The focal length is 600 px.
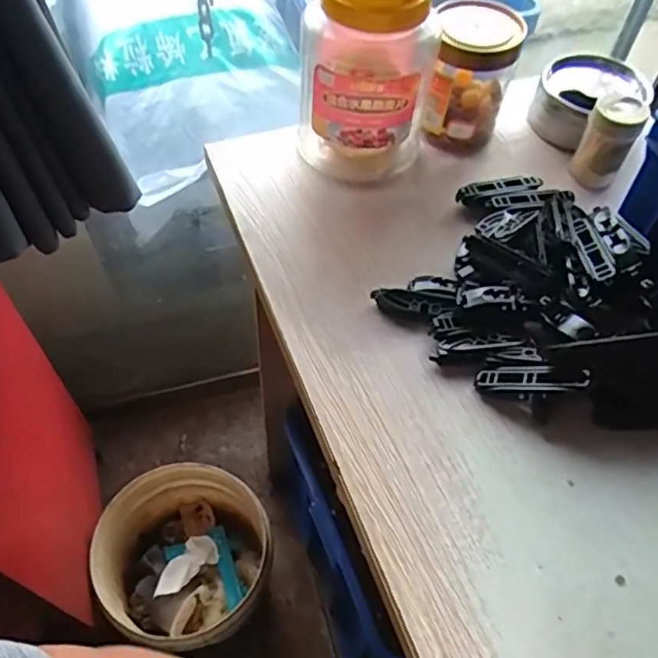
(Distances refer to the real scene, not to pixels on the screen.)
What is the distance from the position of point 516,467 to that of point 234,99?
90.2cm

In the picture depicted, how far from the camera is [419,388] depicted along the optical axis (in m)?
0.451

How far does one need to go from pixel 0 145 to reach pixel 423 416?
55.1cm

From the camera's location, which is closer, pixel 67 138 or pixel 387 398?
pixel 387 398

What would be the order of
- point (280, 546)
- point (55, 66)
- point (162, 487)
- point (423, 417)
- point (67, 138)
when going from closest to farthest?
1. point (423, 417)
2. point (55, 66)
3. point (67, 138)
4. point (162, 487)
5. point (280, 546)

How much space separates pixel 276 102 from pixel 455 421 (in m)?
0.865

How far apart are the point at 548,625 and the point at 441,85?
458 mm

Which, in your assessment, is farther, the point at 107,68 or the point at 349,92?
the point at 107,68

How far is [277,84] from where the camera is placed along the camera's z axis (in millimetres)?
1111

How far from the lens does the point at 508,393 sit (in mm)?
443

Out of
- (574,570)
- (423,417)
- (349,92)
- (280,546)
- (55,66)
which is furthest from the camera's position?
(280,546)

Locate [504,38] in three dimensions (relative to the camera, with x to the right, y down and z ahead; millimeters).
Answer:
(158, -261, 559)

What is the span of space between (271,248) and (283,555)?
0.775m

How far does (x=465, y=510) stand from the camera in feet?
1.306

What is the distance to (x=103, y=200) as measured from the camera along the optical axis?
26.27 inches

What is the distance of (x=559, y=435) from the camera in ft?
1.416

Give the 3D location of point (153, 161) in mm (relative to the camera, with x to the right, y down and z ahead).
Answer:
(-309, -294, 1059)

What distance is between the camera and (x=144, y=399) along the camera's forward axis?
4.034ft

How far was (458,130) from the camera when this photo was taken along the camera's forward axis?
0.596 m

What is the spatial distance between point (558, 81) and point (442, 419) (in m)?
0.401

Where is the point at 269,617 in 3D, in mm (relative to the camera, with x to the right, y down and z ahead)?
(-110, 532, 1081)

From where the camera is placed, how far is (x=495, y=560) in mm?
381

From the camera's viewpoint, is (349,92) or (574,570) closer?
(574,570)
